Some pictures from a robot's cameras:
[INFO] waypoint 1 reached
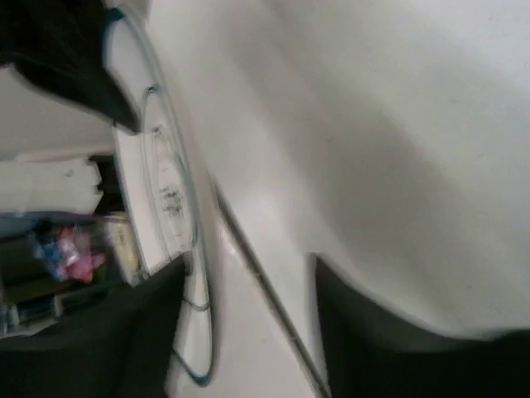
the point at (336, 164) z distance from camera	14.1 inches
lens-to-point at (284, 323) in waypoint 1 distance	18.6 inches
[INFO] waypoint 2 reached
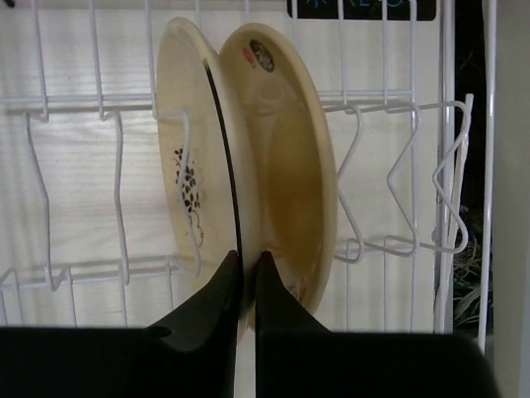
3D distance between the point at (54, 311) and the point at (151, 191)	4.2 inches
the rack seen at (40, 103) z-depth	9.7 inches
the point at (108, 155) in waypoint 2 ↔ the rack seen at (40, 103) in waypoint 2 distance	2.0 inches
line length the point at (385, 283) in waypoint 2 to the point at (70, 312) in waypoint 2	9.1 inches
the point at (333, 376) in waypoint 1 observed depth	3.6 inches
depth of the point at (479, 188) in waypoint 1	10.0 inches
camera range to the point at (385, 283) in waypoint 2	11.7 inches
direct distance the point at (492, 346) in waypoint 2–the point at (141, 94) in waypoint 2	14.4 inches
